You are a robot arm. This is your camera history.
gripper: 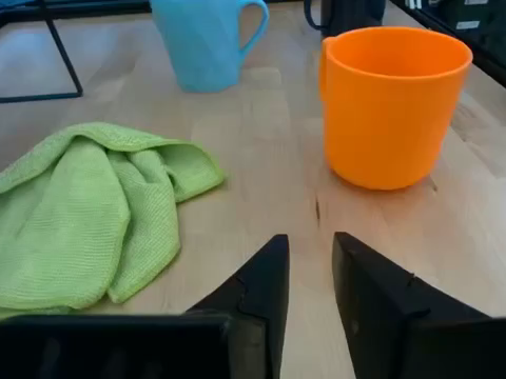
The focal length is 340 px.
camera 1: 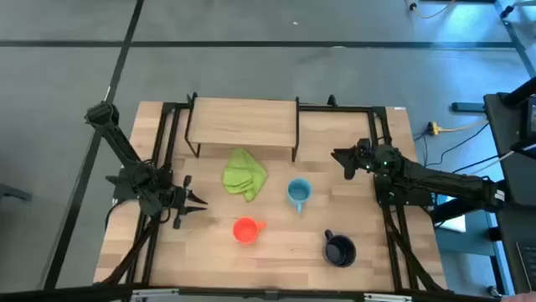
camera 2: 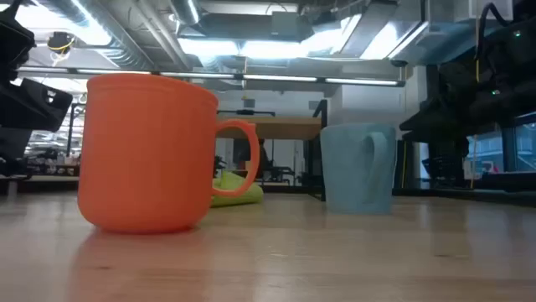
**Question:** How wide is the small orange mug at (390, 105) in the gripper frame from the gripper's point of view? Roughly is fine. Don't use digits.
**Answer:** Three inches

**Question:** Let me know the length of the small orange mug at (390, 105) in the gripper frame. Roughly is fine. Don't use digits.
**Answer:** Five inches

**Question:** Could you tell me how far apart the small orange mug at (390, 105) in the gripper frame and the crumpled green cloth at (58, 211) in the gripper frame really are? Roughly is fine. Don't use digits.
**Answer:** Eight inches

